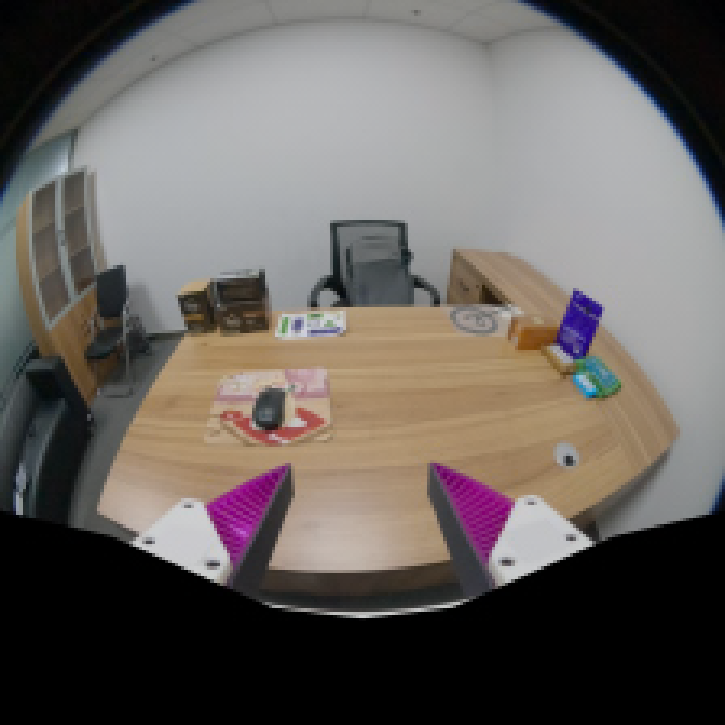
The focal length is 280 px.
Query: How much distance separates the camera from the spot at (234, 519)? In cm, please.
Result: That's 9.5 centimetres.
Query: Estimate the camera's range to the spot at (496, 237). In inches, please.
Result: Maybe 69.9 inches.
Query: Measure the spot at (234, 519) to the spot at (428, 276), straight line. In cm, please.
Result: My estimate is 207.1 centimetres.
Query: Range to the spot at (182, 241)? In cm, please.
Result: Maybe 165.6 centimetres.
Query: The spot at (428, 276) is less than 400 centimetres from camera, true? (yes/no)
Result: yes
